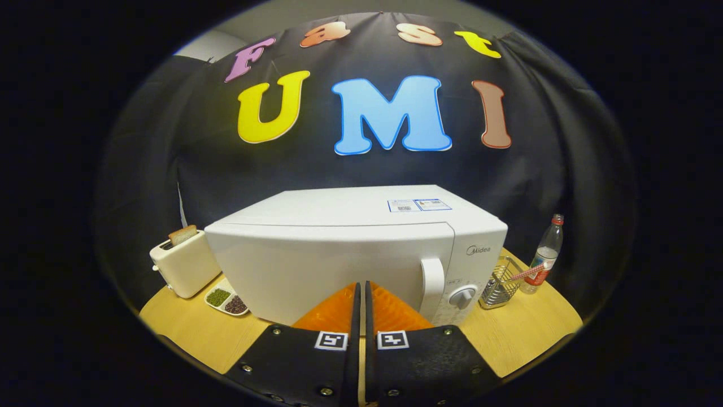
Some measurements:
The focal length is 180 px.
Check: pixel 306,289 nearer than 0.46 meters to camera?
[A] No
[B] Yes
[B]

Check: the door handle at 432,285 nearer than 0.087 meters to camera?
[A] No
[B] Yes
[A]

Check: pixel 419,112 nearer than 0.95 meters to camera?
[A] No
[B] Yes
[B]

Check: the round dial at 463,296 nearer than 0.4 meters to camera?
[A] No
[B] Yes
[B]

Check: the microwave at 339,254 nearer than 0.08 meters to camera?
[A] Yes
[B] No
[B]

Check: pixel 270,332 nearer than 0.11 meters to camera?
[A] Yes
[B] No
[A]

